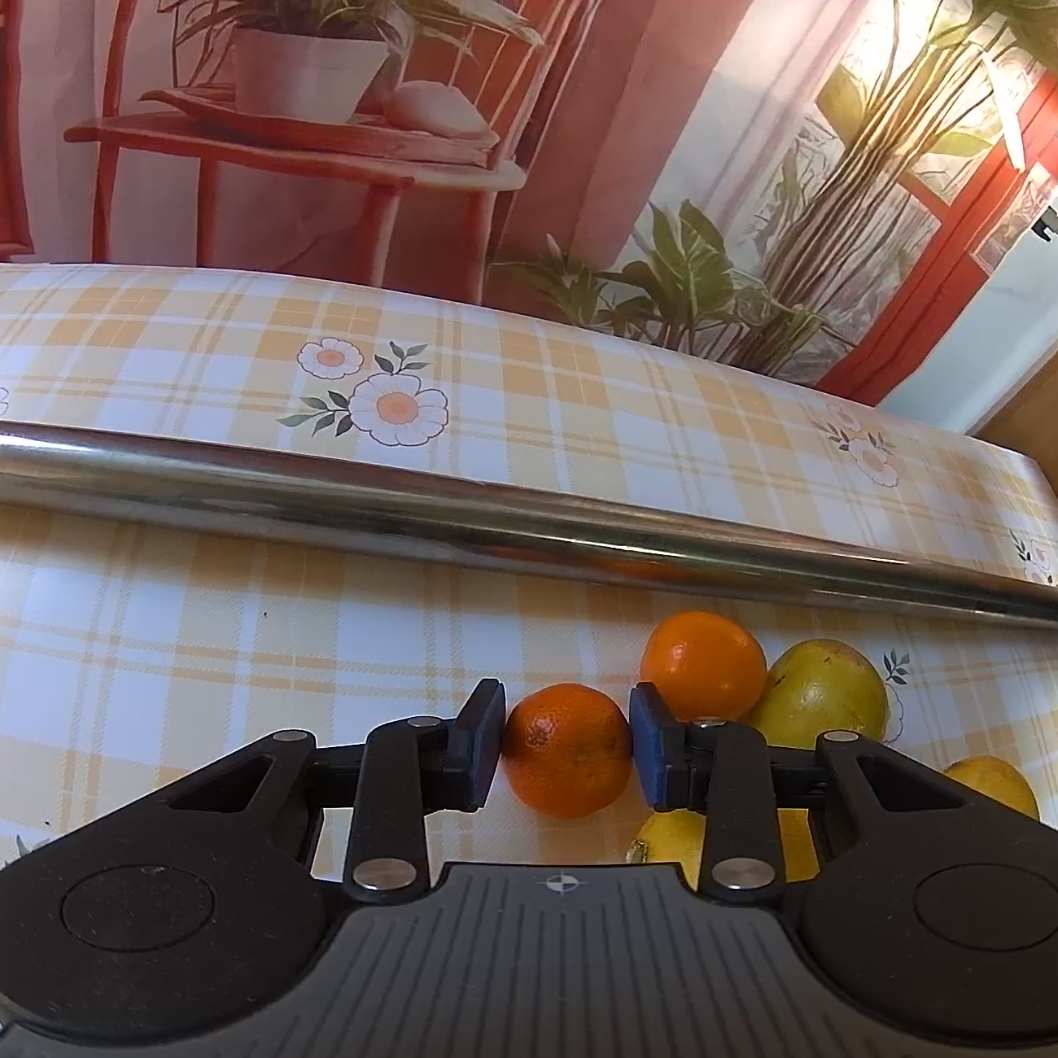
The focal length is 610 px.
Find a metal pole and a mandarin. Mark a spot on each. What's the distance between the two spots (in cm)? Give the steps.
Metal pole: at (494, 513), depth ≈ 17.9 cm
Mandarin: at (569, 751), depth ≈ 13.5 cm
Difference across the image ≈ 6.1 cm
Depth difference = 17.9 - 13.5 = 4.4 cm
Straight-line distance = √(difference across the image² + depth difference²) = √(6.1² + 4.4²) = 7.5 cm
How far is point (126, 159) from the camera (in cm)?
37.8
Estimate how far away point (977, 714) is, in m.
0.244
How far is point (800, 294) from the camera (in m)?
0.560
